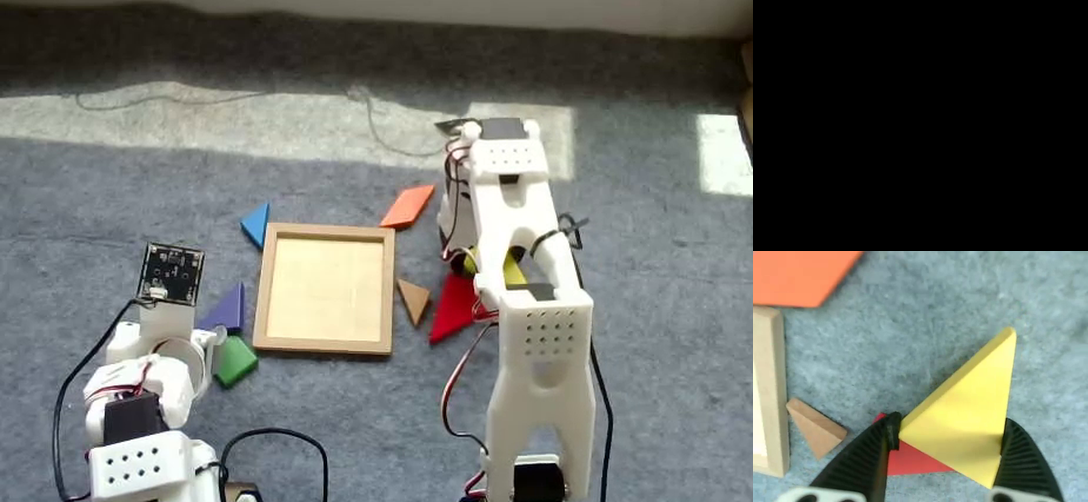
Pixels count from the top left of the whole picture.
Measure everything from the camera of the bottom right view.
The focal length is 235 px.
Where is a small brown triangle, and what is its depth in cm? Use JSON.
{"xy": [816, 431], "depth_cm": 13.2}
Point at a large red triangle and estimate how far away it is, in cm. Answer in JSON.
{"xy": [910, 462], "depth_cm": 14.3}
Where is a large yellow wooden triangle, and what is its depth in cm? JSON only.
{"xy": [973, 398], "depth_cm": 10.0}
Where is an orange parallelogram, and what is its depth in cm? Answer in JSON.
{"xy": [800, 274], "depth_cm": 8.3}
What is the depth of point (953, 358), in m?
0.110
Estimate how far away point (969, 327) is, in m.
0.101
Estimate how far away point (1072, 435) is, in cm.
13.3
